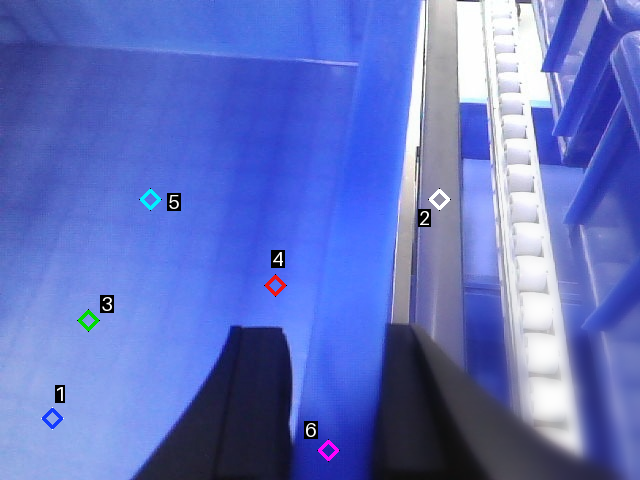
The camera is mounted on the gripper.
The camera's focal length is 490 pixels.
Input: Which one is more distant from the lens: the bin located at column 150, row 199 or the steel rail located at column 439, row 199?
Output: The steel rail.
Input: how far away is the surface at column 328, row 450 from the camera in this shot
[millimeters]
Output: Its depth is about 86 mm.
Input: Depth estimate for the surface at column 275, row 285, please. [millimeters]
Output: Depth: 275 mm.
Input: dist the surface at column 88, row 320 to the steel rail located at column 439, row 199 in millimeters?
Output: Just about 285 mm.
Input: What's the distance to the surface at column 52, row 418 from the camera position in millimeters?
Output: About 255 mm from the camera.
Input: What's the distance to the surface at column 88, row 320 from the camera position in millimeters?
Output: I'd say 275 mm.
